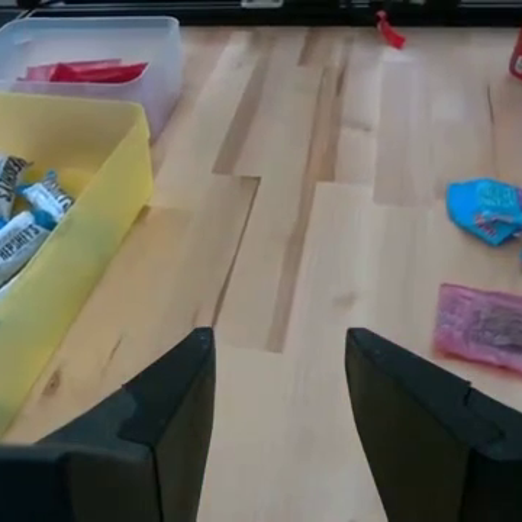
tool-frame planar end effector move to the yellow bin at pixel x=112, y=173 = left: 93 millimetres, up: 8 millimetres
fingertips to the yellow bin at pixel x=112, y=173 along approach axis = 209 millimetres
